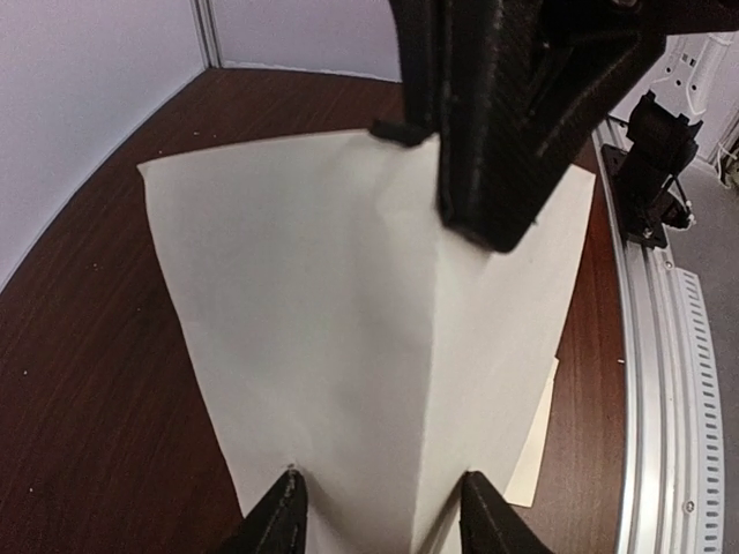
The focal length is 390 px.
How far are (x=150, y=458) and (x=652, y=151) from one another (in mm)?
592

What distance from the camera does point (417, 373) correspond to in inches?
2.39

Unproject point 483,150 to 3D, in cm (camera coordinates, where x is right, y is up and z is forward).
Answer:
(1.3, 1.8, 4.7)

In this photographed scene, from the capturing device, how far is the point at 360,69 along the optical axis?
2.046ft

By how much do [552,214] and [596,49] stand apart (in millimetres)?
42

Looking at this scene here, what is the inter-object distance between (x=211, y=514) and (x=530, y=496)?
0.24m

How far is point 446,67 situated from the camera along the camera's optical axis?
1.81 inches

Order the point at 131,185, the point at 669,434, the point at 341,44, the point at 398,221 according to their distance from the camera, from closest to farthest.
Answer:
1. the point at 398,221
2. the point at 669,434
3. the point at 131,185
4. the point at 341,44

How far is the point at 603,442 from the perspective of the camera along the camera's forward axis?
272 millimetres

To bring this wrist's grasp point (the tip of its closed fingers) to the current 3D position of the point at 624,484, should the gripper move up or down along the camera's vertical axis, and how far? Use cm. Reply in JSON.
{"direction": "down", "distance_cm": 10.9}

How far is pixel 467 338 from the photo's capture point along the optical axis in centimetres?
6.6

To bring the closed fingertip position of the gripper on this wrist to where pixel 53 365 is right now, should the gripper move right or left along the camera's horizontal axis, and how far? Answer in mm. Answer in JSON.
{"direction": "left", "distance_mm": 323}

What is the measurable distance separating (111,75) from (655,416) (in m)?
0.82

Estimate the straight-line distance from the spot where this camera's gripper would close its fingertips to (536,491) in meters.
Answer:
0.22

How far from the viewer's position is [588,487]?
251 millimetres

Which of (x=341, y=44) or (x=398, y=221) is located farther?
(x=341, y=44)

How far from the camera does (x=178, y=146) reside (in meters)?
0.47

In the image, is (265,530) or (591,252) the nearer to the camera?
(265,530)

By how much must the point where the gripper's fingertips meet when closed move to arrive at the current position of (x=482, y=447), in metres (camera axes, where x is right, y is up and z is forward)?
(0.026, 0.011, 0.001)

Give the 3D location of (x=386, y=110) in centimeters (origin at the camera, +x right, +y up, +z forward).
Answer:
(1.0, 26.0, 52.6)

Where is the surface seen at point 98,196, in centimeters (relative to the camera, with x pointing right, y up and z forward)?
(-37.6, 12.3, 41.8)

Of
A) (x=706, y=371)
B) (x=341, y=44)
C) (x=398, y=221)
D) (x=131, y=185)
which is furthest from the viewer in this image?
(x=341, y=44)

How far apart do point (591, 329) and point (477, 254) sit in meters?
0.33

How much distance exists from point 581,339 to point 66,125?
0.70 metres

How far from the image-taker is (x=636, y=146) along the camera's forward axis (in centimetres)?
39.0

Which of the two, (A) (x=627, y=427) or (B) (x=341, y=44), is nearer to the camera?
(A) (x=627, y=427)

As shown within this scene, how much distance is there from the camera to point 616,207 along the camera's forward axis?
429 millimetres
